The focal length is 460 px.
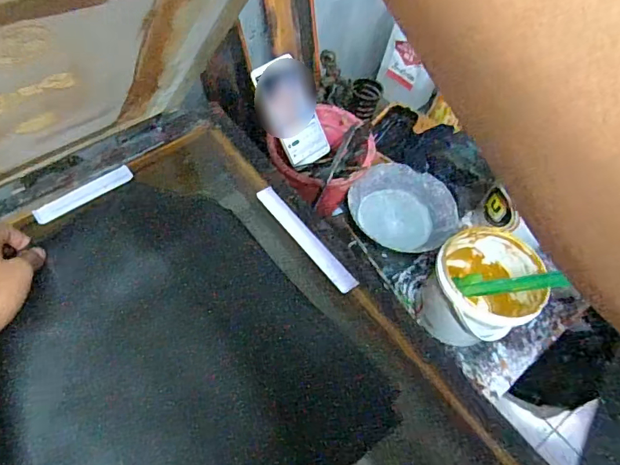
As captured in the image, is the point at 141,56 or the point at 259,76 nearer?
the point at 141,56

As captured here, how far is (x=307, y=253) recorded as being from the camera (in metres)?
0.55

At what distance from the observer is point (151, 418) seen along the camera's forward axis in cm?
43.3

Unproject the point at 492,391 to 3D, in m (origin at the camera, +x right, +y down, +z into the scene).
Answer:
(0.234, 0.209, 0.657)

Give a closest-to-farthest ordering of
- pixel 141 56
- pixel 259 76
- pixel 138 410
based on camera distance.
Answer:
pixel 141 56
pixel 138 410
pixel 259 76

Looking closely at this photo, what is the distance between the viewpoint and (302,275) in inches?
21.19

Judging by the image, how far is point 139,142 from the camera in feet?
1.96

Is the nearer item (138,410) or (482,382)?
(138,410)

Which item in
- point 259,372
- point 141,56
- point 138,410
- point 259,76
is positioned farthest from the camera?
point 259,76

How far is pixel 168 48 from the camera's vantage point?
0.37 m

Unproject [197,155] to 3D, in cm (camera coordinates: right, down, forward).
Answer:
(-15.4, -10.5, 61.7)

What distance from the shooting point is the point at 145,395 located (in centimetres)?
44.1

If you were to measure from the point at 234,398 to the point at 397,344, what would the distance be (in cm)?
18.3

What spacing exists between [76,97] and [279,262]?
0.28 metres

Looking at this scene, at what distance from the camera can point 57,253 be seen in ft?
1.51

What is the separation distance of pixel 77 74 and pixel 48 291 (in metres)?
0.24

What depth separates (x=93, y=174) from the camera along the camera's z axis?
0.57 metres

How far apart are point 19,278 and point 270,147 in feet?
1.27

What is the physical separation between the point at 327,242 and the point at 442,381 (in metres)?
0.19

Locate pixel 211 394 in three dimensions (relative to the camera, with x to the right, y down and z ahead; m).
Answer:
(-0.101, 0.163, 0.458)

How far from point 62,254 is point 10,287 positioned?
0.10 metres

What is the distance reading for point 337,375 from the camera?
50.2 cm

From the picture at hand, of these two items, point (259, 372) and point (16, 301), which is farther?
point (259, 372)
